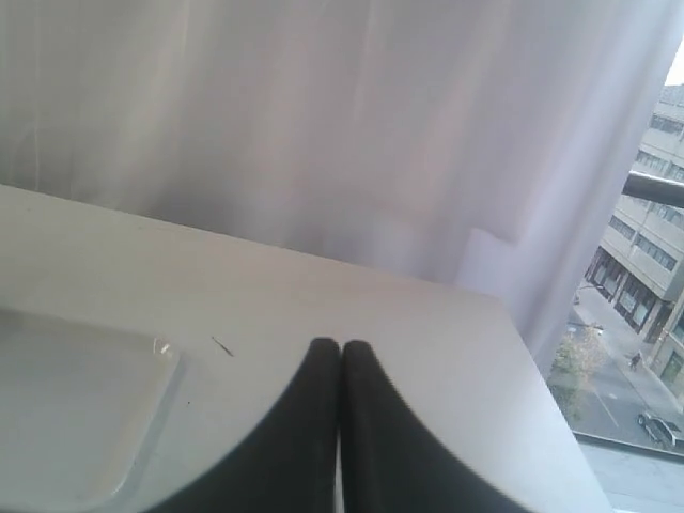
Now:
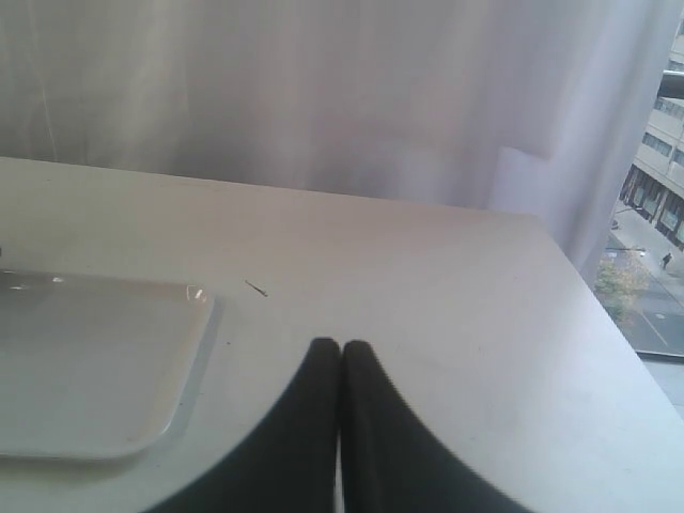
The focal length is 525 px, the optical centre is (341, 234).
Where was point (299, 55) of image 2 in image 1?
[292, 120]
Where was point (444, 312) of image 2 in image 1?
[402, 389]
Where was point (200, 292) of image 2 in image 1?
[167, 346]
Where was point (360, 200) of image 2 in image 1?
[334, 262]
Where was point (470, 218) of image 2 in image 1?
[437, 292]
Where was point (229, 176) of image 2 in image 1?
[209, 225]
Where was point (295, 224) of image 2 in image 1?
[268, 282]
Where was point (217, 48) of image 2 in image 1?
[214, 105]
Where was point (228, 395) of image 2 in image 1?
[182, 460]
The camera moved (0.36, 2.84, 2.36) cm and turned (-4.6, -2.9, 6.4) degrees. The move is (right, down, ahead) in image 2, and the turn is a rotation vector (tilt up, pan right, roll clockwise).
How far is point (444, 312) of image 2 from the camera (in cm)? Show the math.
In image 1: (402, 389)
Lens distortion: small
Corrected for the turn = (402, 389) rotated by (4.6, 2.9, -6.4) degrees = (442, 336)
Parallax in y = 336 - 312 = 24 px
Pixels from centre = 336 - 234 = 102 px
Depth = (focal length * move down - pixels from centre * move ahead) / parallax = (525 * 2.84 - 102 * 2.36) / 24 = (1491 - 240.72) / 24 = 1250.28 / 24 = 52.1 cm
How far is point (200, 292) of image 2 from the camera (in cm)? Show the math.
In image 1: (167, 346)
Lens distortion: small
Corrected for the turn = (167, 346) rotated by (4.6, 2.9, -6.4) degrees = (209, 318)
Parallax in y = 318 - 292 = 26 px
Pixels from centre = 318 - 234 = 84 px
Depth = (focal length * move down - pixels from centre * move ahead) / parallax = (525 * 2.84 - 84 * 2.36) / 26 = (1491 - 198.24) / 26 = 1292.76 / 26 = 49.7 cm
